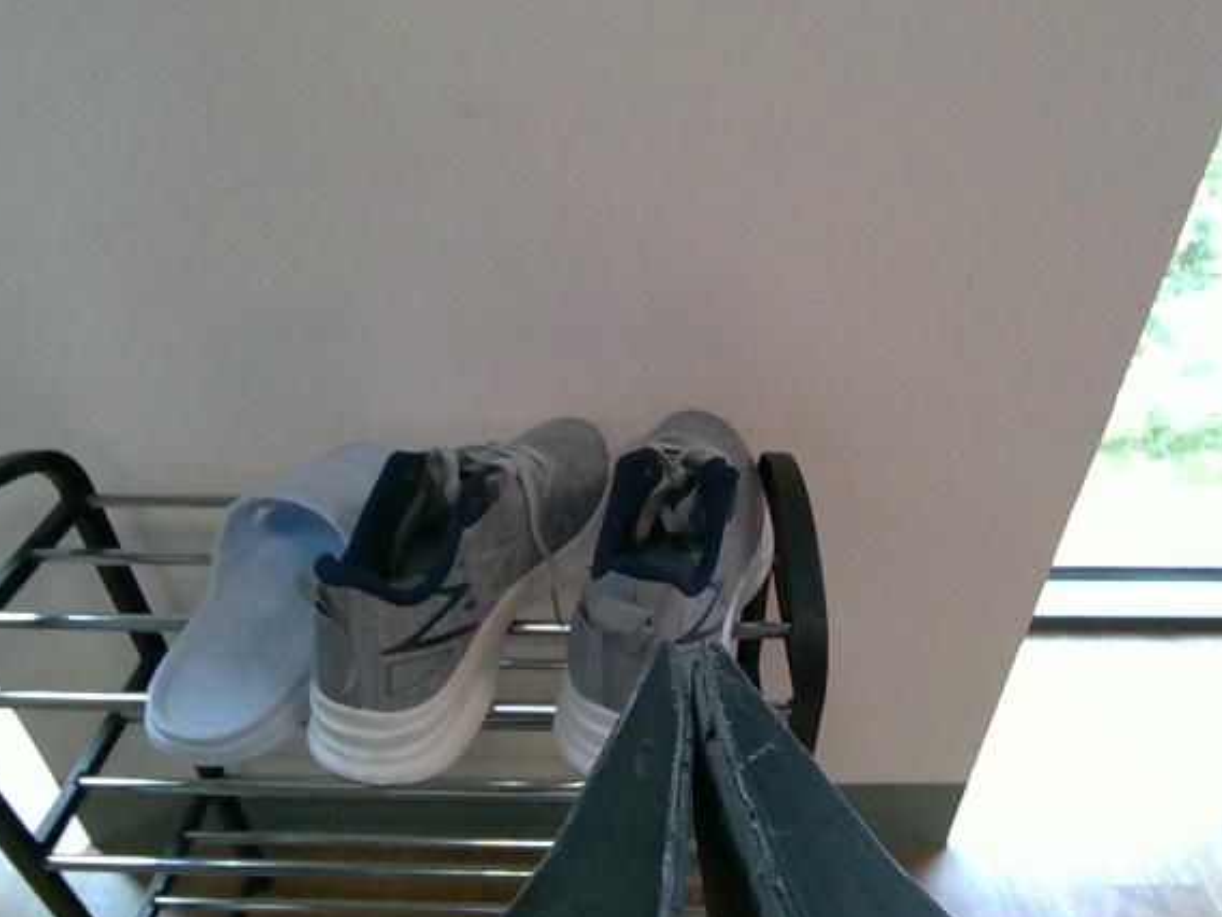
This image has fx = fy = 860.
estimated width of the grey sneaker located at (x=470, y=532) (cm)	9
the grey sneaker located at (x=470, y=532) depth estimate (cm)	41
